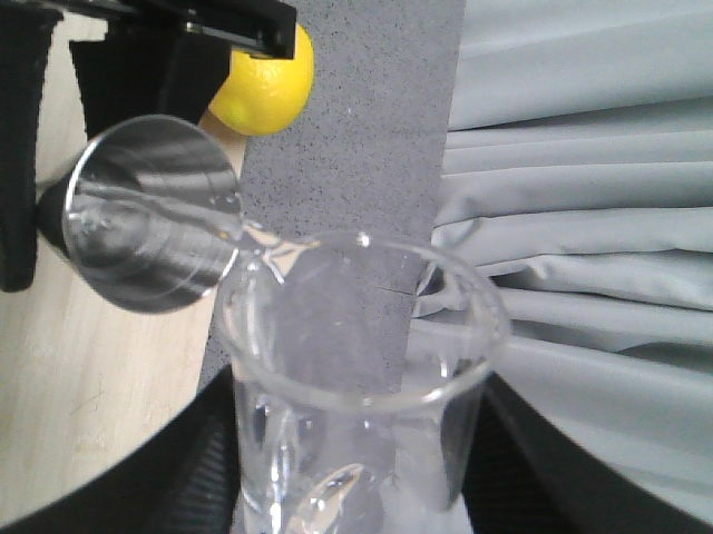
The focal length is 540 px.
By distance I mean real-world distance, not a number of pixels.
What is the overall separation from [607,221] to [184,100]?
0.472 m

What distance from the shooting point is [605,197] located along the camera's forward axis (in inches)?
21.34

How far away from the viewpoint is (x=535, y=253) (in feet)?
1.819

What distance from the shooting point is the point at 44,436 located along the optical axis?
27.9 cm

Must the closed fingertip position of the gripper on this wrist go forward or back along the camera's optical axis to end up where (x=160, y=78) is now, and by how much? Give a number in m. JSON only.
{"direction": "forward", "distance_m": 0.029}

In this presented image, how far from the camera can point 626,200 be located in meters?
0.535

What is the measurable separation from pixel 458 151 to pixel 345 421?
0.587 m

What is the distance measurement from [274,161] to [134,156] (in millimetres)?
296

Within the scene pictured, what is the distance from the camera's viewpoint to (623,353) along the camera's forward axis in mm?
520

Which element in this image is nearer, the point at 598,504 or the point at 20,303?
the point at 598,504

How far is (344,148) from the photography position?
0.494 metres

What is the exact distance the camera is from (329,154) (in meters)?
0.477

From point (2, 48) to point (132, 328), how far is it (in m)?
0.227

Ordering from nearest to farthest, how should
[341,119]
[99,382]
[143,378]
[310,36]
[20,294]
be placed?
[20,294] → [99,382] → [143,378] → [310,36] → [341,119]

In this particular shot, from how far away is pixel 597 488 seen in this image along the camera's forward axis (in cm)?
7.1

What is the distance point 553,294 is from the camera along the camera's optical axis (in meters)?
0.546

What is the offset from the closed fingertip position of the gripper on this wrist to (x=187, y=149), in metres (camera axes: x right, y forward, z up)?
(-0.044, 0.018, 0.058)

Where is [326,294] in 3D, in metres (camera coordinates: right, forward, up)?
(-0.007, 0.114, -0.008)

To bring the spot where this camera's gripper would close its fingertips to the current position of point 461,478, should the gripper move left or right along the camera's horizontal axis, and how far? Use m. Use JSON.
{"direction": "right", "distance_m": 0.019}

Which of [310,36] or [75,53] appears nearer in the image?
[75,53]

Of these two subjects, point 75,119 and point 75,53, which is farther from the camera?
point 75,119

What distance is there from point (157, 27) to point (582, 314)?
47.6 cm

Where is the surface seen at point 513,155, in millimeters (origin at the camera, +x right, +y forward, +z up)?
(167, 599, 110)

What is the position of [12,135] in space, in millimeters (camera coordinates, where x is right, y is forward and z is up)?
(-76, 121, 26)

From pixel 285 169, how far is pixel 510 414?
14.39 inches

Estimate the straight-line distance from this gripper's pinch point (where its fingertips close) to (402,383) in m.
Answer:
0.013

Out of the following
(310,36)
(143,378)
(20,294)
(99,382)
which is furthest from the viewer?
(310,36)
